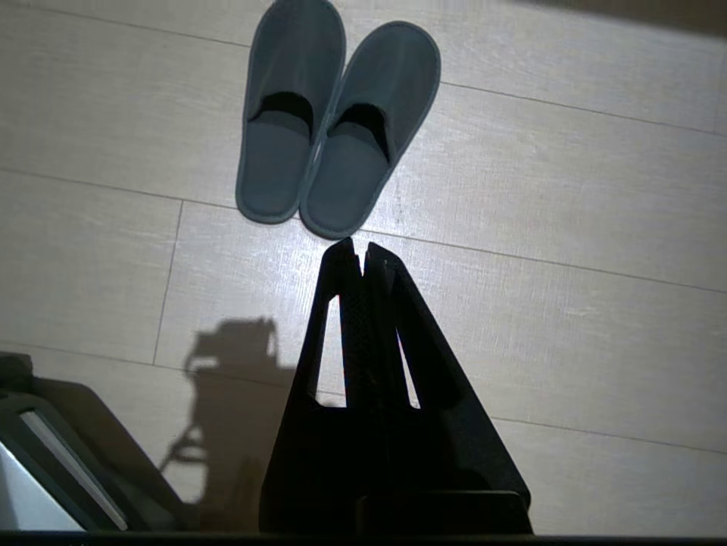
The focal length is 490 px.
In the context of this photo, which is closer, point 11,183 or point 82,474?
point 82,474

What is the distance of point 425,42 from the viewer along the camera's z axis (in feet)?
1.898

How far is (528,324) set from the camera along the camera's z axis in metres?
0.610

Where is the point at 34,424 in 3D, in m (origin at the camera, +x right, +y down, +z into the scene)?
(-0.241, 0.111, 0.338)

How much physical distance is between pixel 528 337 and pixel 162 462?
17.93 inches

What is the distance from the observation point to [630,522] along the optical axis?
24.25 inches

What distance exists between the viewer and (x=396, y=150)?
577mm

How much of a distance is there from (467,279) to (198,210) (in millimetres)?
331

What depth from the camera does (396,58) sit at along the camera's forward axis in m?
0.557

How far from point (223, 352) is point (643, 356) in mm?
510

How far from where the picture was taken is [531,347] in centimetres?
60.9

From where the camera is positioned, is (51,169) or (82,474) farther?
(51,169)

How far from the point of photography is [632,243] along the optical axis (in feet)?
2.070

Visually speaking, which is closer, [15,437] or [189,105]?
[15,437]

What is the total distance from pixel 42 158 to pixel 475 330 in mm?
550

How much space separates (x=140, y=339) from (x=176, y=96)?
28.9cm

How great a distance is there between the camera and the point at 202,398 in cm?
55.5

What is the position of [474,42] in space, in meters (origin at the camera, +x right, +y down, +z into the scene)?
(0.135, -0.284, 0.615)

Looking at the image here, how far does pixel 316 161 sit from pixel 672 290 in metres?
0.466

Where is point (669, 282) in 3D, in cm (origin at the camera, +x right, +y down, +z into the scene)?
(37.7, 1.2, 63.5)

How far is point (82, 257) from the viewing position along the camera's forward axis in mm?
543
